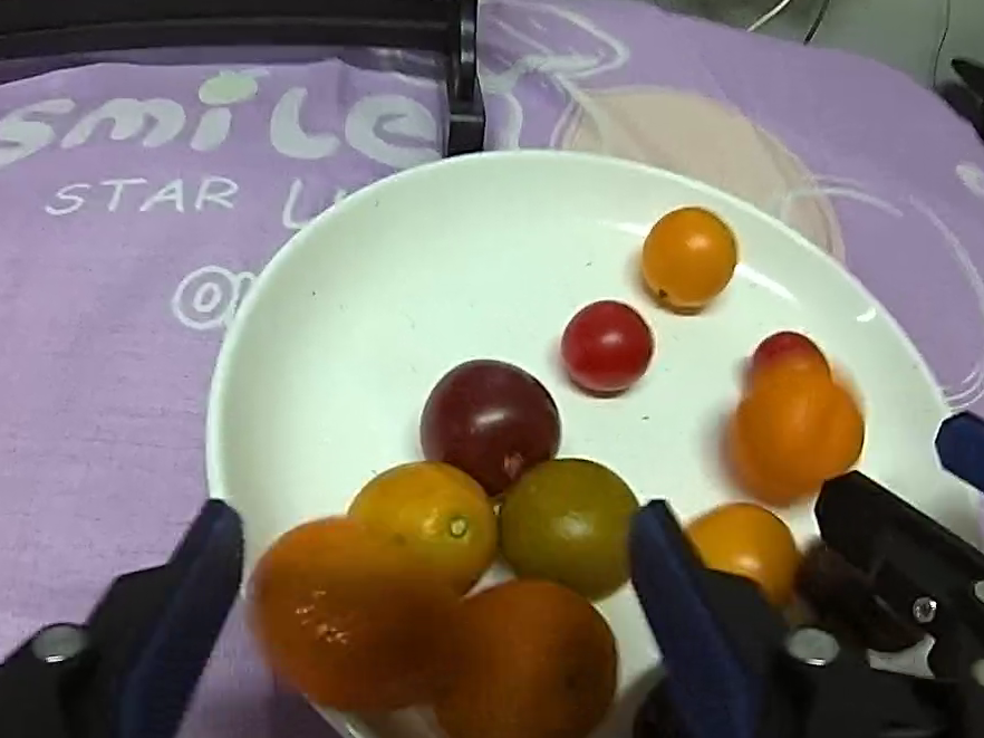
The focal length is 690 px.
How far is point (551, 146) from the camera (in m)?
0.332
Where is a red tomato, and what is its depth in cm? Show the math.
Pixel: (609, 344)
Endpoints: (573, 380), (638, 315)
Span in pixels = sqrt((638 - 573)^2 + (380 - 315)^2) = 92 px
Physical span ≈ 3.0 cm
Depth = focal length * physical span / span in pixels = 690 * 3.0 / 92 = 22.5 cm
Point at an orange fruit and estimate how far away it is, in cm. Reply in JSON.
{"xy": [534, 672], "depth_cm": 12.7}
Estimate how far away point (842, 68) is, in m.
0.440
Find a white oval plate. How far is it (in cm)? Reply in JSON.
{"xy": [461, 259], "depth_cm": 25.5}
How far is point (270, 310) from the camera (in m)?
0.206
